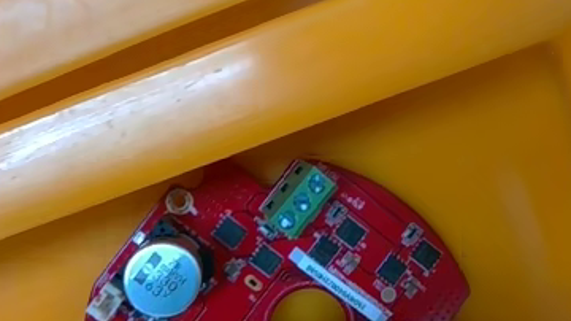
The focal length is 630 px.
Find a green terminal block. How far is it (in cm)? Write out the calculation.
Location: (303, 193)
Opposite edges: (275, 228), (318, 170)
Apparent size = sqrt((318 - 275)^2 + (228 - 170)^2) = 72 px
Actual size ≈ 1.5 cm
Distance from the camera = focal length * actual size / apparent size = 630 * 1.5 / 72 = 13.1 cm
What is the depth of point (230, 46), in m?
0.083
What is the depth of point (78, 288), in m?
0.153
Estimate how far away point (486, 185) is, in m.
0.150
